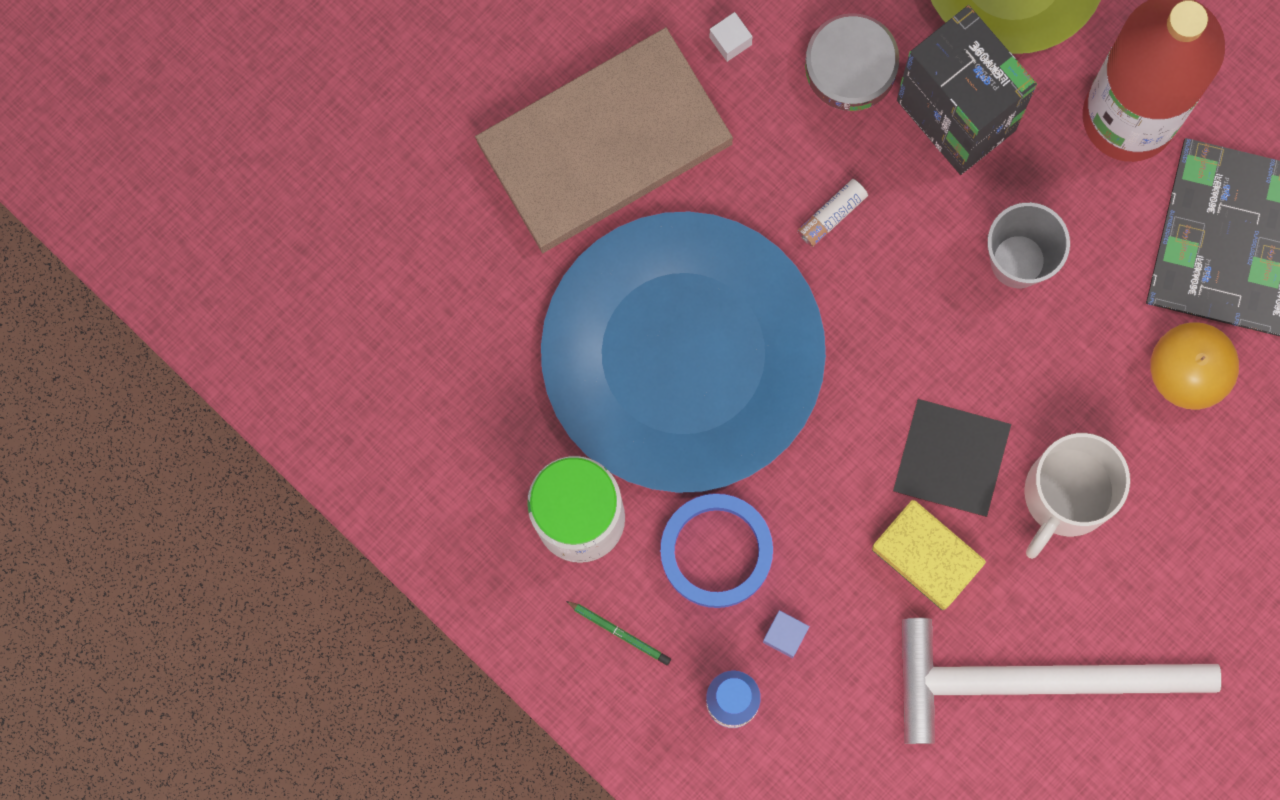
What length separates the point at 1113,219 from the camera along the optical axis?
254.1 cm

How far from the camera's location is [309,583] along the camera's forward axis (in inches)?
133.65

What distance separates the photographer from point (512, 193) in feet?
8.292

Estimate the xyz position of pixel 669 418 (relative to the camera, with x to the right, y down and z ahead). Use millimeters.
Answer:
(27, 17, 2519)

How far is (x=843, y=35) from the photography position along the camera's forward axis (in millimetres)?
2537

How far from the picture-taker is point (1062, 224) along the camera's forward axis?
245.8cm

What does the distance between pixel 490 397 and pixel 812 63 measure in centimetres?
42.3

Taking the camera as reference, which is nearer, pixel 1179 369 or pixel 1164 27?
pixel 1164 27

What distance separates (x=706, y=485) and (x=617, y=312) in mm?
180

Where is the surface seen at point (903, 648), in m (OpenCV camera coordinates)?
(0.234, 0.221, 2.471)

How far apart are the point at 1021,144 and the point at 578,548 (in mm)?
570

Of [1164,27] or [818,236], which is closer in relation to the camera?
[1164,27]

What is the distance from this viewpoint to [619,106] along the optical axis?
8.324 feet

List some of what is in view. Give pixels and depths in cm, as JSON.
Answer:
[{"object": "bottle", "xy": [733, 699], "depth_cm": 236.8}, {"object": "cube", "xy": [730, 36], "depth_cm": 254.6}]

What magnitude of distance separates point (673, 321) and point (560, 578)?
10.06 inches

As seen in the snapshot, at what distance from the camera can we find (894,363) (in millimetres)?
2526

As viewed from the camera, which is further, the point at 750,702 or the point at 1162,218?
the point at 1162,218

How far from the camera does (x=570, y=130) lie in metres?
2.535
